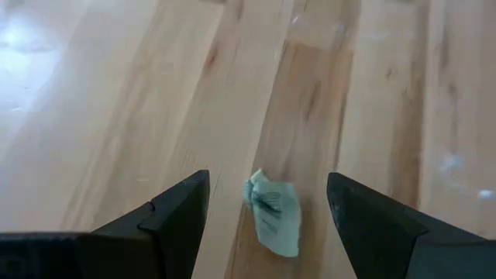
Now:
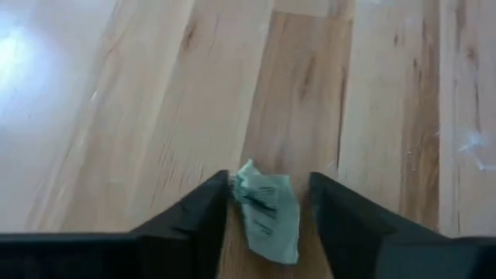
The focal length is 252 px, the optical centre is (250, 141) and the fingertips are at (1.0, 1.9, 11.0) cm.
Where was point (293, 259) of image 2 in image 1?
[294, 253]
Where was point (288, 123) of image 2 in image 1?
[294, 139]
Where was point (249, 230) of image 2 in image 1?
[258, 228]
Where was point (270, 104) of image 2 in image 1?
[279, 122]
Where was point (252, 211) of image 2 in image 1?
[261, 212]
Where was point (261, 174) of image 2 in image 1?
[269, 181]
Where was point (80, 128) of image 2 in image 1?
[113, 133]
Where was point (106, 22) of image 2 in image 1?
[139, 42]
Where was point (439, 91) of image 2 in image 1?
[423, 119]
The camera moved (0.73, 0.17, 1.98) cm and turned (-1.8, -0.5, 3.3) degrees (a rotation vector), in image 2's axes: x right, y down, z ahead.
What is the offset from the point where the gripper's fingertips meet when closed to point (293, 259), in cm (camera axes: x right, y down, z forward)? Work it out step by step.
In image 1: (294, 253)
Lens distortion: small
Corrected for the turn = (294, 253) rotated by (1.8, 0.5, -3.3) degrees = (302, 241)
Parallax in y = 241 - 259 = -18 px
Pixels from centre = 241 - 141 = 100 px
Depth = (focal length * move down - pixels from centre * move ahead) / parallax = (252 * 0.17 - 100 * 1.98) / (-18) = (42.84 - 198) / (-18) = -155.16 / (-18) = 8.6 cm
Right of the camera = (x - centre x) * depth / focal length = (293 - 250) * 8.6 / 252 = 1.5 cm
Down from the camera = (y - centre y) * depth / focal length = (259 - 141) * 8.6 / 252 = 4.0 cm
Offset = (right, down, depth) - fingertips = (1.5, 4.0, 8.6) - (1.0, 1.9, 11.0) = (0.5, 2.1, -2.4) cm
Between the fingers? maybe
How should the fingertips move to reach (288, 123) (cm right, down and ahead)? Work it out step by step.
In image 1: (294, 139)
Lens distortion: small
Corrected for the turn = (294, 139) rotated by (1.8, 0.5, -3.3) degrees = (296, 128)
Parallax in x = 296 - 288 = 8 px, too small to triangulate
Depth ≈ 11.8 cm
Right of the camera = (x - centre x) * depth / focal length = (288 - 250) * 11.8 / 252 = 1.8 cm
Down from the camera = (y - centre y) * depth / focal length = (123 - 141) * 11.8 / 252 = -0.8 cm
Offset = (right, down, depth) - fingertips = (1.8, -0.8, 11.8) - (1.0, 1.9, 11.0) = (0.8, -2.7, 0.8) cm
Between the fingers? no
